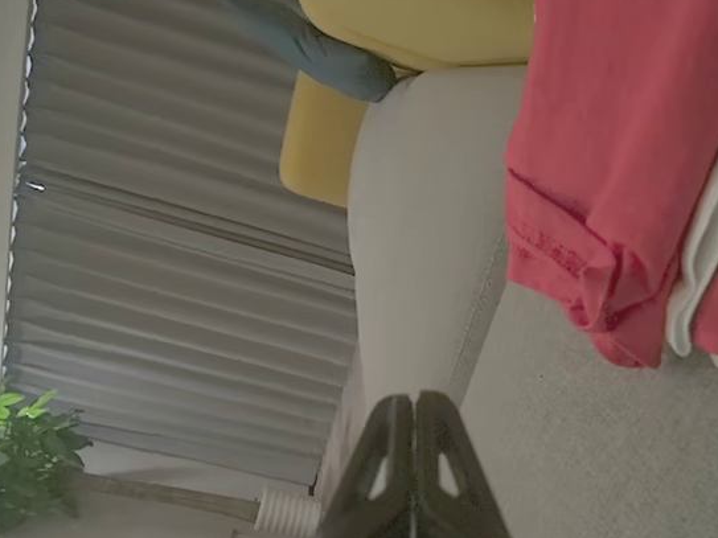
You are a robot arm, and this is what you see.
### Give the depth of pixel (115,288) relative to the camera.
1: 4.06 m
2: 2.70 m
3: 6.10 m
1

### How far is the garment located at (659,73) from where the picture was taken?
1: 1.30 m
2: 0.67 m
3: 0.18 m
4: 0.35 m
3

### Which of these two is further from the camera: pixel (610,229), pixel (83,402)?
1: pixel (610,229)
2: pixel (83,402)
2

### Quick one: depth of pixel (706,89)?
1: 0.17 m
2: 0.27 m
1

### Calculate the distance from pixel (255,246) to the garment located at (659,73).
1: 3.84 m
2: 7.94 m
1

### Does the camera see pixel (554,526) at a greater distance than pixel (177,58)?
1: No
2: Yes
1

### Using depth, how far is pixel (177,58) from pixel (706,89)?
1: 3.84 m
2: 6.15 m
1

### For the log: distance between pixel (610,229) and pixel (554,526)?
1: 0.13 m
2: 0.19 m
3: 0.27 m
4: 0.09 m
1

